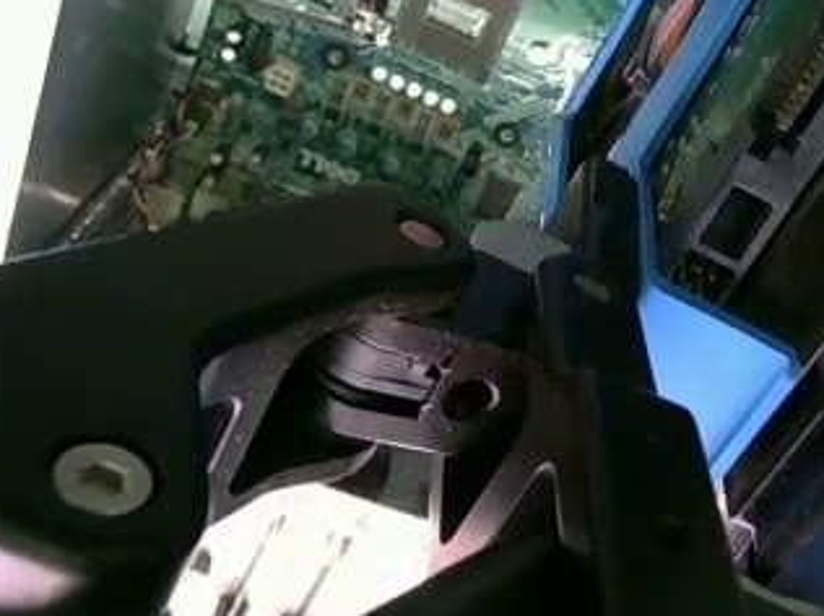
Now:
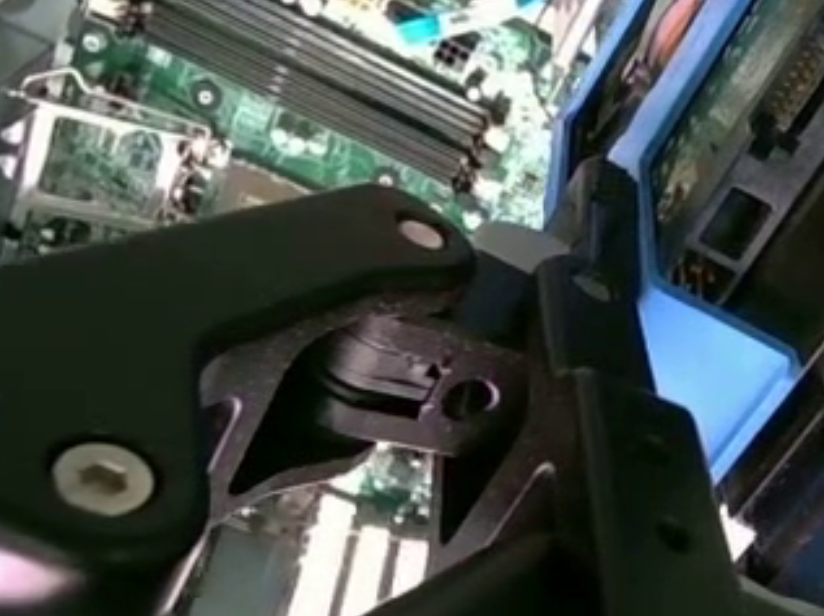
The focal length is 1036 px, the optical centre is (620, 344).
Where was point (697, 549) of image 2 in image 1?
on the gripper
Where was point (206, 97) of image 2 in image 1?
out of view
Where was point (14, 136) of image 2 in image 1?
out of view
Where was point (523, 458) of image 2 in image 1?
on the gripper
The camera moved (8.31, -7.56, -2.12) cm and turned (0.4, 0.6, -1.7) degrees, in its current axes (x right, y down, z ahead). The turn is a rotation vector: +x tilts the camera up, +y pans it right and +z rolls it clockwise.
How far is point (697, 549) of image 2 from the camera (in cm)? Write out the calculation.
In image 1: it moves with the camera, so can't triangulate
Depth by eye ≈ 8.3 cm
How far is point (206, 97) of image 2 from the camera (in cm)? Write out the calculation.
In image 1: out of view, so can't triangulate
Depth by eye ≈ 39.9 cm
